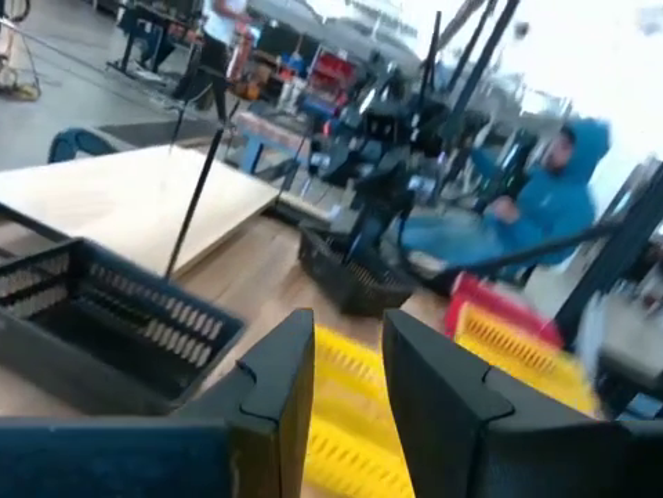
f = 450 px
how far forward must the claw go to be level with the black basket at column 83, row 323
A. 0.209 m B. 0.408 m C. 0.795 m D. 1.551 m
A. 0.209 m

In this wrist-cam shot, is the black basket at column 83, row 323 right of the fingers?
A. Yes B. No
B. No

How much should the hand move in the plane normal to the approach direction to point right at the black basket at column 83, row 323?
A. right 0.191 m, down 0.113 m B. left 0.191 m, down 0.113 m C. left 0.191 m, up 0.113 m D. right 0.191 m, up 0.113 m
B. left 0.191 m, down 0.113 m

